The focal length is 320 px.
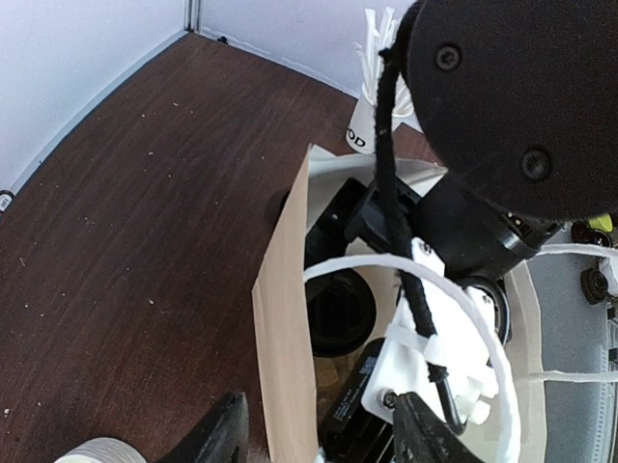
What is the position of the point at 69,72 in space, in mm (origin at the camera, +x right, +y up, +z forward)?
(-399, 271, 367)

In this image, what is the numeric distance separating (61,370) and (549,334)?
0.781 m

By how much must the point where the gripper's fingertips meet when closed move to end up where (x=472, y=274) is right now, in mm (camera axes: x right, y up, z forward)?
(71, 38, 45)

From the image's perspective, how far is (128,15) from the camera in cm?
42.0

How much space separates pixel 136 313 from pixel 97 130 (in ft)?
1.019

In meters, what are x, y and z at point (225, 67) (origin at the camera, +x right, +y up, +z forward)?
(-0.180, 0.340, 0.554)

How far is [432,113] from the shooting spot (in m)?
0.062

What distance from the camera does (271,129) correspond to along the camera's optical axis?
0.512m

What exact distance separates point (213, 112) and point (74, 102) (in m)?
0.257

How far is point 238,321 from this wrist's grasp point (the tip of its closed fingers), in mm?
297

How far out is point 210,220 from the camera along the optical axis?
415mm

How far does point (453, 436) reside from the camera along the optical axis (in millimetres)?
64

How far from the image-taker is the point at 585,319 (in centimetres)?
55.2

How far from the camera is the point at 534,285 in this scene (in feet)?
1.764

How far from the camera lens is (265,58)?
595mm

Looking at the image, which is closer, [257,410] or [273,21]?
[257,410]

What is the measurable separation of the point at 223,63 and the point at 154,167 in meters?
0.284

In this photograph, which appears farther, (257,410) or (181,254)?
(181,254)

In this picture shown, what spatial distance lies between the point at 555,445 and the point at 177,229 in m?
0.730

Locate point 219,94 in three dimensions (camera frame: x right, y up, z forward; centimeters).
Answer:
(-17.4, 26.1, 51.8)

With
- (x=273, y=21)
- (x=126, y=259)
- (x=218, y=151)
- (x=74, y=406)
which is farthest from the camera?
(x=273, y=21)

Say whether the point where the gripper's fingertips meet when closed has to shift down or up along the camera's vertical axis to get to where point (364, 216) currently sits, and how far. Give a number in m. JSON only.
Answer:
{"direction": "up", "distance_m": 0.064}

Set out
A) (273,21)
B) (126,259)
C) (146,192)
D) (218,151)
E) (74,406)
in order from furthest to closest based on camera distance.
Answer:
(273,21) → (218,151) → (146,192) → (126,259) → (74,406)

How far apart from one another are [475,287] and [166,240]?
14.35 inches

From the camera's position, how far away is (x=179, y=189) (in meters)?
0.421

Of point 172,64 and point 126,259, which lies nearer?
point 126,259

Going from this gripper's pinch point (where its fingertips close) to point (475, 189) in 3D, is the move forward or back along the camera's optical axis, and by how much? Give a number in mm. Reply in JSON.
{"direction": "back", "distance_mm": 34}
